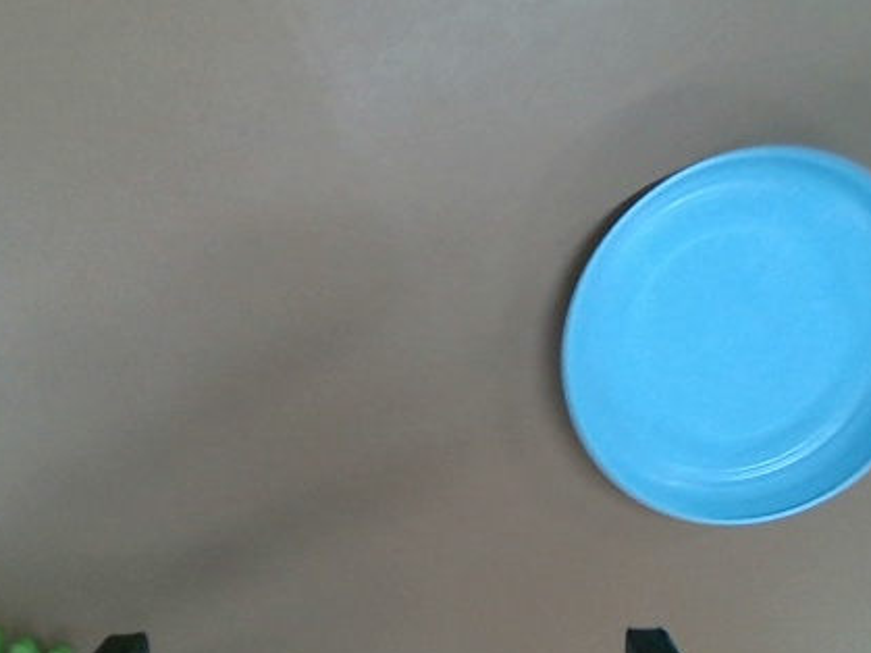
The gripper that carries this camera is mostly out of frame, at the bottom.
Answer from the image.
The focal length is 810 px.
**Question:** Looking at the image, how far left or right of the fingertips is the blue plate at pixel (751, 333)?
**Answer:** Right 17.9 cm.

**Question:** how far do the fingers have to go forward to get to the blue plate at pixel (751, 333)
**Answer:** About 27.0 cm.

